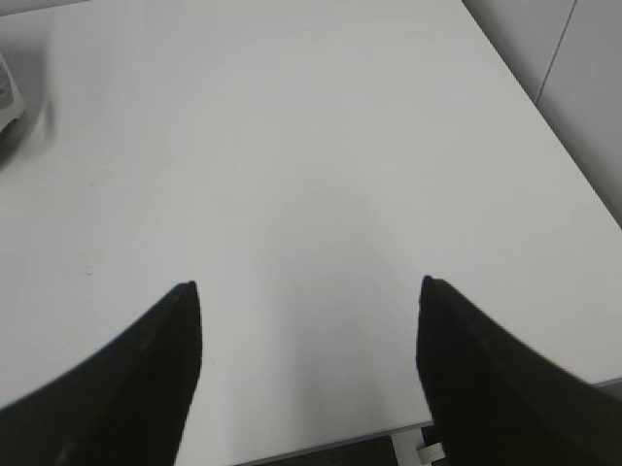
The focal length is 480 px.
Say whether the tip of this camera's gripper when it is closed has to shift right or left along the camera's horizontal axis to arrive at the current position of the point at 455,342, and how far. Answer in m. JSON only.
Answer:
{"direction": "right", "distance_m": 0.029}

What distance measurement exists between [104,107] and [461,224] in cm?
37.4

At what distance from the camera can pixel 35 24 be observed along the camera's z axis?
1.930 ft

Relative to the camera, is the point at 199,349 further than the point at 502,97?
No

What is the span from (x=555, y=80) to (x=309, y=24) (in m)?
0.275

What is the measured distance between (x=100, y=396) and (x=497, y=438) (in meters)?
0.062

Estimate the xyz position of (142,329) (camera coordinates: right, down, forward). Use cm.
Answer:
(-3.3, 2.2, 9.4)

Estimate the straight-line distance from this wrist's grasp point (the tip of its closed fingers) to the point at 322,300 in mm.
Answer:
247

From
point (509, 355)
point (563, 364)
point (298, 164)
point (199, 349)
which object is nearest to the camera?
point (509, 355)

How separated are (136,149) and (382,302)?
278mm

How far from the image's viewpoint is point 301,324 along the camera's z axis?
1.161 feet

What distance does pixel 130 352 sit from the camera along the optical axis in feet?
0.280

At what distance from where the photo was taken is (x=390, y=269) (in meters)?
0.377

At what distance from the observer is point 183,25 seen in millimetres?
574

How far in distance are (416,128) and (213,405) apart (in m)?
0.304

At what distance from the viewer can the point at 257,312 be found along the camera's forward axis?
1.187 ft

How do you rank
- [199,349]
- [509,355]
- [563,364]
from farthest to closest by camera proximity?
[563,364], [199,349], [509,355]

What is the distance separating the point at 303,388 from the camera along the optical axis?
1.076 feet

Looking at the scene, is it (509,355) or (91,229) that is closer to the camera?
(509,355)

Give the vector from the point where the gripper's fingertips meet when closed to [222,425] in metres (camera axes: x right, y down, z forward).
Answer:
(-0.059, 0.114, 0.196)

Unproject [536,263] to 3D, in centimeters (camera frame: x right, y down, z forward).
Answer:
(17.4, 3.8, 37.4)

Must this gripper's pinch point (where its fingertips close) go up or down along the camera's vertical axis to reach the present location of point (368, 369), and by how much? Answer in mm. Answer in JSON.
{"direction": "down", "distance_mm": 82}

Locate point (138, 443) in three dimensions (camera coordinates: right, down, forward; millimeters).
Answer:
(-29, 38, 81)

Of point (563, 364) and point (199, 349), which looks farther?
point (563, 364)

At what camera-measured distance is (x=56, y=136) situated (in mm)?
477

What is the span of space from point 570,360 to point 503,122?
9.05 inches

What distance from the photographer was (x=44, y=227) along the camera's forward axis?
0.415 m
